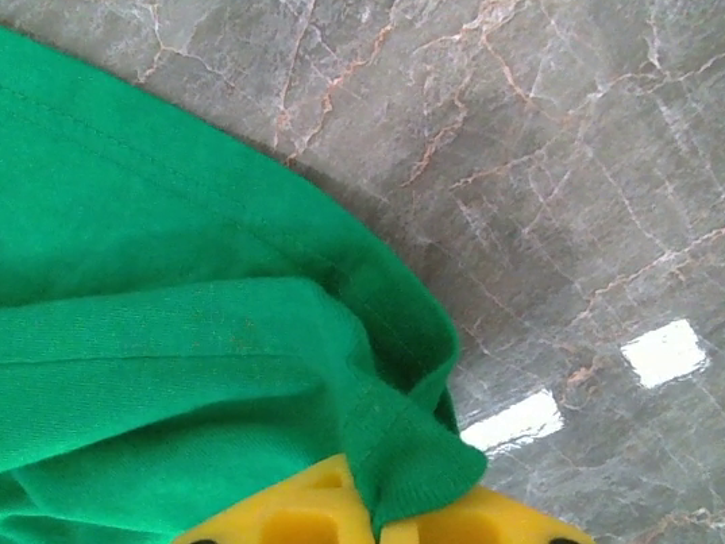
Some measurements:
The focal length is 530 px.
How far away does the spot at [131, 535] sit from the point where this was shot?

15.6 centimeters from the camera.

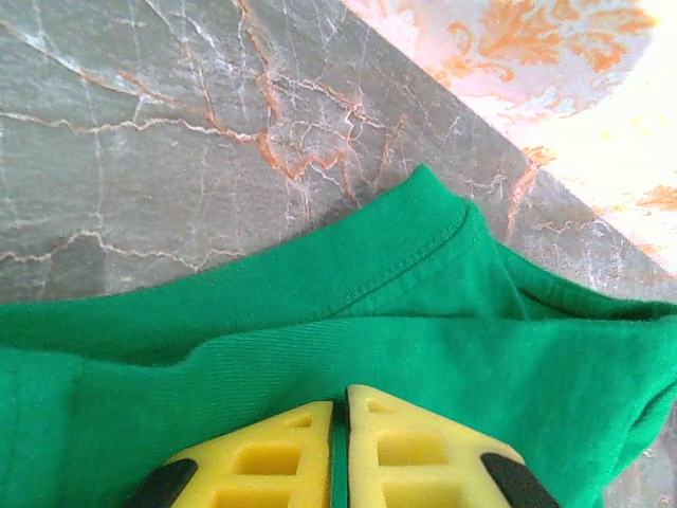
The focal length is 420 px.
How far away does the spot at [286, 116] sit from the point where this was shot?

9.6 centimeters from the camera.

